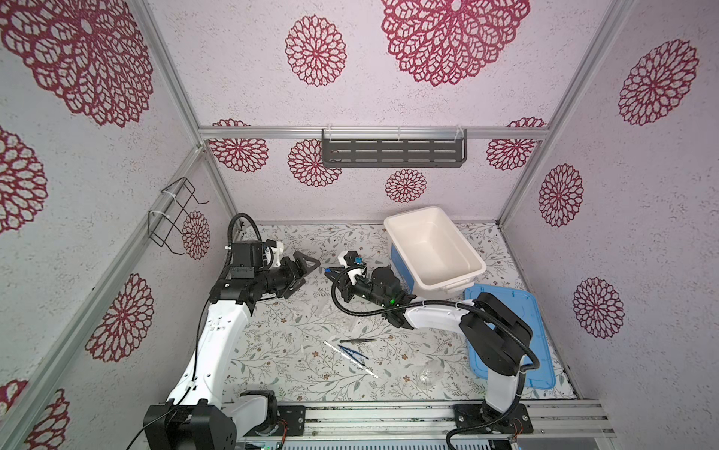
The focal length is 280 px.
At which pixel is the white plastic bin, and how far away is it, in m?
(434, 259), 1.117 m
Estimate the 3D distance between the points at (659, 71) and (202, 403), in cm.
111.6
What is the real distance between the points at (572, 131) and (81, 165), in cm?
129.5
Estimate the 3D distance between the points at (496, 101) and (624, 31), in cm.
30.9
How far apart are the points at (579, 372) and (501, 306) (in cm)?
59.9
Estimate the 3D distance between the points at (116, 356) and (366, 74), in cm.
98.5
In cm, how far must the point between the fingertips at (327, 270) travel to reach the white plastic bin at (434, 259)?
49.4
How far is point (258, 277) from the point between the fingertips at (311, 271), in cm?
17.5
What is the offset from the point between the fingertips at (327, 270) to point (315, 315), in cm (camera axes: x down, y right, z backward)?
16.4, -5.6, -13.7
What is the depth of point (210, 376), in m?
0.421
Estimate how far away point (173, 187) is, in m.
0.816
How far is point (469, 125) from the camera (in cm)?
95.1
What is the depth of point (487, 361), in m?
0.522
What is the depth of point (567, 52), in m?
0.787
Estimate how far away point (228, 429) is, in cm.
43.3
